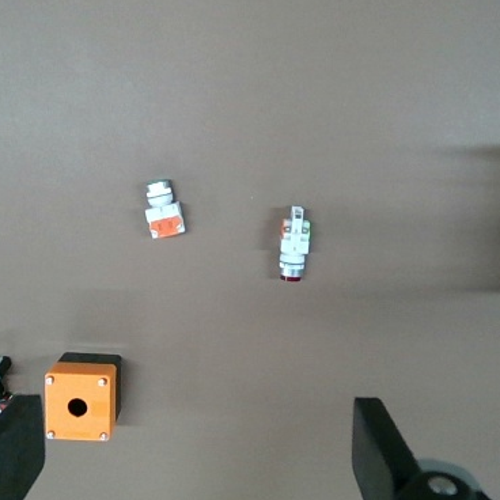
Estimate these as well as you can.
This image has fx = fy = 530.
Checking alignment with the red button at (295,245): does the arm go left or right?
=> right
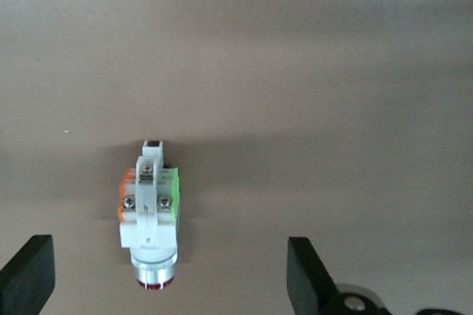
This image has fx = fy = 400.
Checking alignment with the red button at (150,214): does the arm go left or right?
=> left
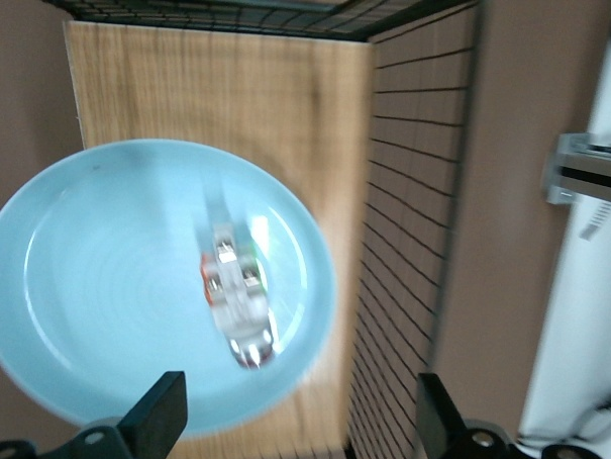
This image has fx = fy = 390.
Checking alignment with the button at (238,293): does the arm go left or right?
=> left
